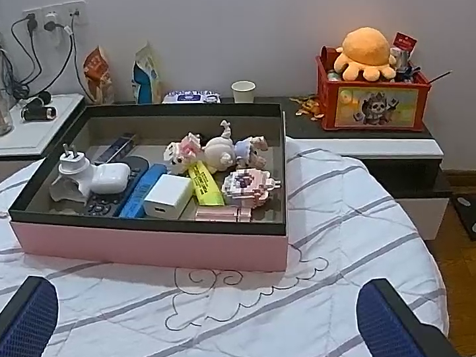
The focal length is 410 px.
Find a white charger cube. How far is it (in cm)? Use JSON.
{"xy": [170, 195], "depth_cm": 43.6}
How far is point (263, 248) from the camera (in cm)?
35.7
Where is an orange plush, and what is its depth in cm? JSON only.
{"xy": [364, 53], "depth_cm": 106.0}
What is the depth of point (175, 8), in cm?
123.3
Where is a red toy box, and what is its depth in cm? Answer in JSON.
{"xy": [382, 106], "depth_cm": 109.7}
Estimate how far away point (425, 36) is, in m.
1.176
